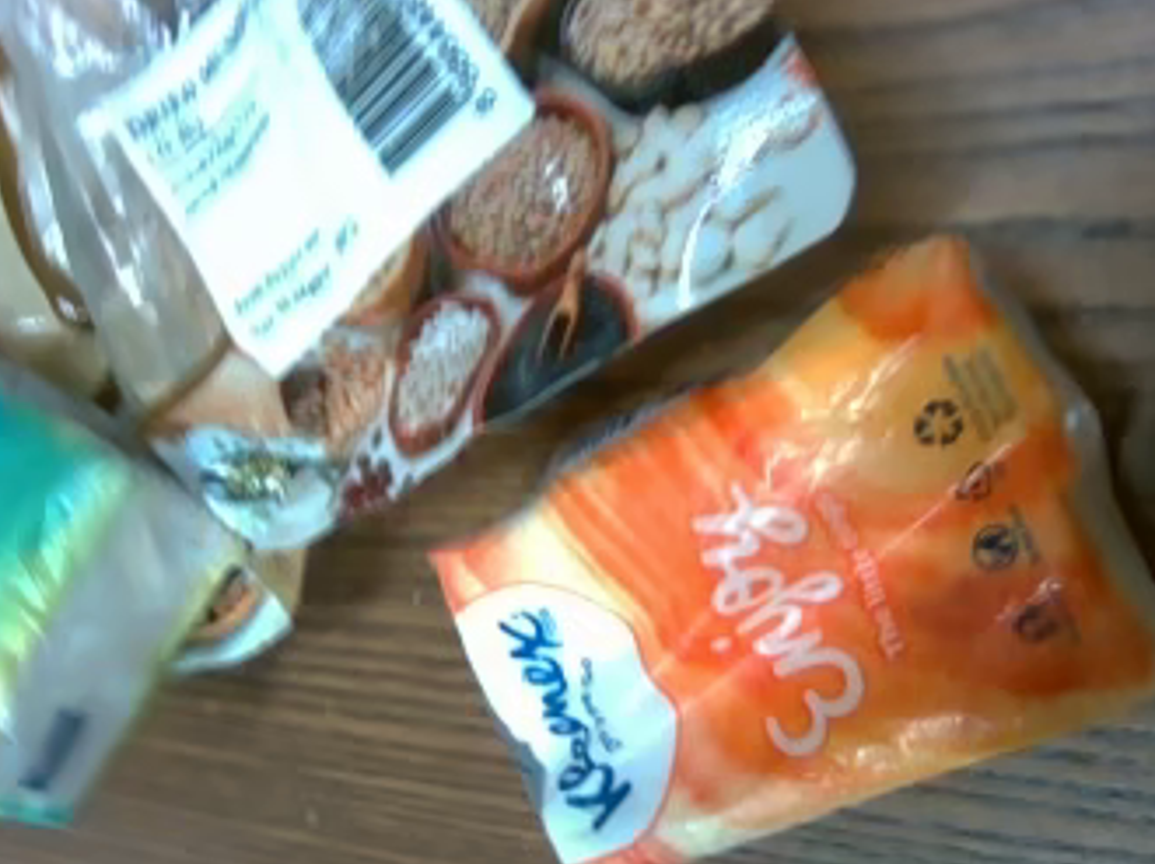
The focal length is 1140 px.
Operator: In a photo editor, should I drag the barcode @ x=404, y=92 left or right to bring it horizontally closer to the orange packet @ x=817, y=599?
Robot: right
Operator: To move the orange packet @ x=817, y=599 onto the spot of the barcode by the shortest path, which way does it go in the image, right or left?
Robot: left
Operator: If someone viewed this photo upside down, would the orange packet @ x=817, y=599 look lower than the barcode to them?
Robot: no
Operator: Sweeping upward from the bottom border of the picture, would the orange packet @ x=817, y=599 be reached after the barcode?
Robot: no
